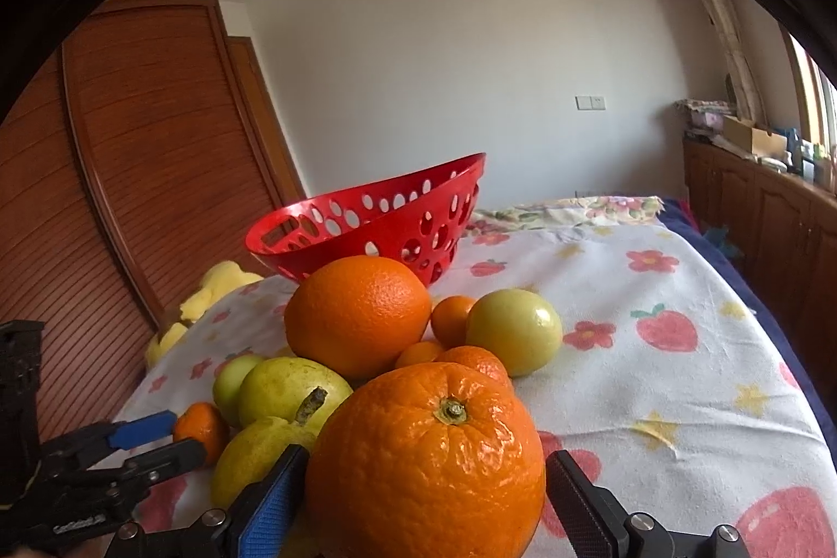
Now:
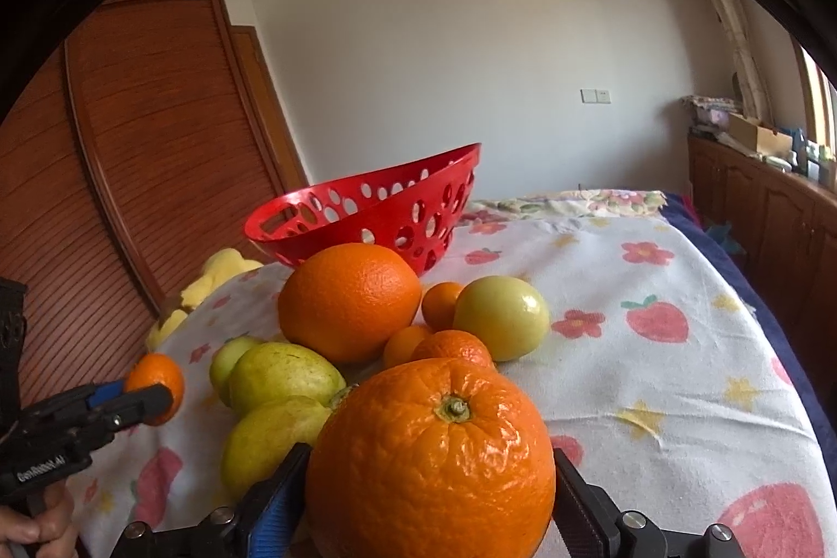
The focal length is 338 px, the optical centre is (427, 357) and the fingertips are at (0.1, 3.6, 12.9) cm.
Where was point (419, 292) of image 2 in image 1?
[429, 305]
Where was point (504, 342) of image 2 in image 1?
[519, 356]
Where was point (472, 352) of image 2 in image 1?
[490, 368]
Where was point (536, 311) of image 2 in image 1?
[550, 324]
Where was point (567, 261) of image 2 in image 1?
[573, 271]
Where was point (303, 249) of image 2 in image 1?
[305, 263]
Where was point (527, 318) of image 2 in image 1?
[541, 332]
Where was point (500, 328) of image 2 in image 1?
[515, 343]
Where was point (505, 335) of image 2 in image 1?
[520, 349]
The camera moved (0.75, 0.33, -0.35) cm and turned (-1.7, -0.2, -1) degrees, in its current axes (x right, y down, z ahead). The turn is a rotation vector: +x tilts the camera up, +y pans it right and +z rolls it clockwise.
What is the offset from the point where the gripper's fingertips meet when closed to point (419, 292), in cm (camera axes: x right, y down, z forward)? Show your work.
Same point in image 1: (429, 305)
Lens distortion: small
With the camera's turn undone = (429, 305) rotated by (1.7, 0.2, 1) degrees = (431, 295)
Parallax in x = 431 - 419 = 12 px
Pixels from centre = 431 - 427 = 4 px
Depth = (focal length * move right - pixels from centre * move ahead) / parallax = (338 * 0.75 - 4 * (-0.35)) / 12 = (253.5 - (-1.4)) / 12 = 254.9 / 12 = 21.2 cm
Right of the camera = (x - centre x) * depth / focal length = (419 - 427) * 21.2 / 338 = -0.5 cm
Down from the camera = (y - centre y) * depth / focal length = (292 - 357) * 21.2 / 338 = -4.1 cm
From the fingertips = (right, down, depth) - fingertips = (-0.5, -4.1, 21.2) - (0.1, 3.6, 12.9) = (-0.6, -7.7, 8.3) cm
Would closing now pinch that exact spot? no
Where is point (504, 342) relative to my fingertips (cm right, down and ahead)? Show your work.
Same point in image 1: (519, 356)
Lens distortion: too large to triangulate
Depth: about 17.5 cm
Right of the camera = (x - centre x) * depth / focal length = (504 - 427) * 17.5 / 338 = 4.0 cm
Down from the camera = (y - centre y) * depth / focal length = (342 - 357) * 17.5 / 338 = -0.8 cm
From the fingertips = (right, down, depth) - fingertips = (4.0, -0.8, 17.5) - (0.1, 3.6, 12.9) = (3.9, -4.4, 4.6) cm
Would closing now pinch that exact spot? no
